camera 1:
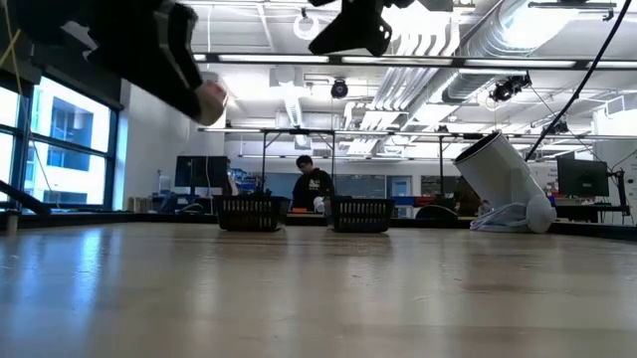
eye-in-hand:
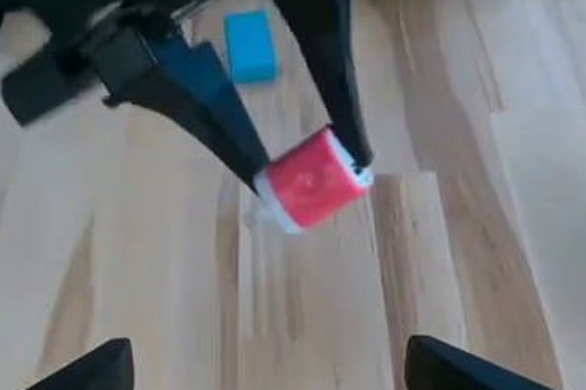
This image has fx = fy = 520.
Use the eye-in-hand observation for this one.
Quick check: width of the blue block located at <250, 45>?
Approximately 1.4 inches
